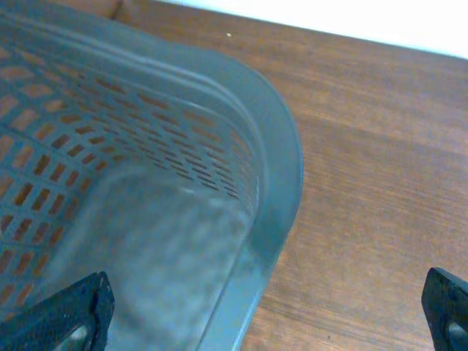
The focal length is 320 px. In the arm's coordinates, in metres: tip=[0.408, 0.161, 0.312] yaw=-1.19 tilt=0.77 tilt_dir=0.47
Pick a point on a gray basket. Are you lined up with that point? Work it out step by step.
Gray basket: pixel (152, 127)
Going straight down, the gripper lands at: (290, 280)
Error right in the image ≈ -0.109 m
Error up in the image ≈ 0.120 m
Image right, in the arm's axes = (cos(yaw), sin(yaw)) = (cos(-1.19), sin(-1.19)) = (0.372, -0.928)
Image up, in the arm's axes = (-sin(yaw), cos(yaw)) = (0.928, 0.372)
Move = error right × image right + error up × image up = -0.109 × (0.372, -0.928) + 0.120 × (0.928, 0.372) = (0.071, 0.146) m
Goal = tip + move = (0.408, 0.161) + (0.071, 0.146) = (0.479, 0.307) m
Distance to move = √(0.071² + 0.146²) = 0.162 m
Lined up (within 0.02 m)? 0.162 ≥ 0.02, so no
